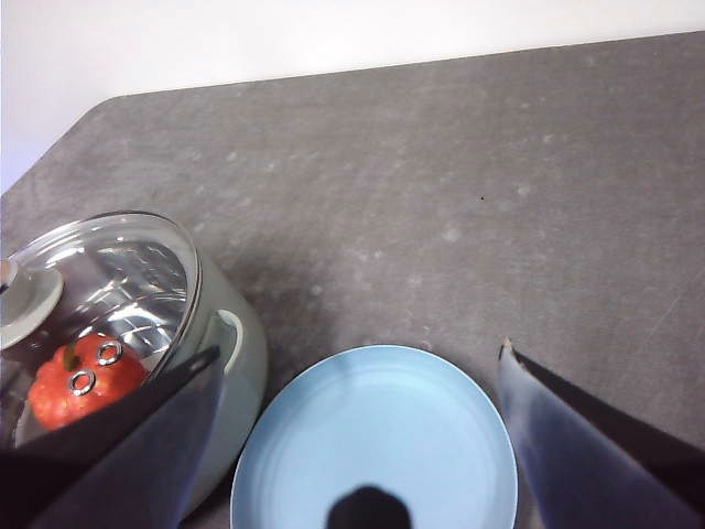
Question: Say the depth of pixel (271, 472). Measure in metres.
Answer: 0.379 metres

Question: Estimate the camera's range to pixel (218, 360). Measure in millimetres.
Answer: 119 millimetres

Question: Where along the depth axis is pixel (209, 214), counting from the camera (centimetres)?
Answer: 62.9 centimetres

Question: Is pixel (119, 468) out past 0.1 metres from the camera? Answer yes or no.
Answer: no

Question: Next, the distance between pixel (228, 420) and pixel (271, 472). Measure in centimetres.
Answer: 6.0 centimetres

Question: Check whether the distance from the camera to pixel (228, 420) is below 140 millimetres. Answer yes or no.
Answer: no

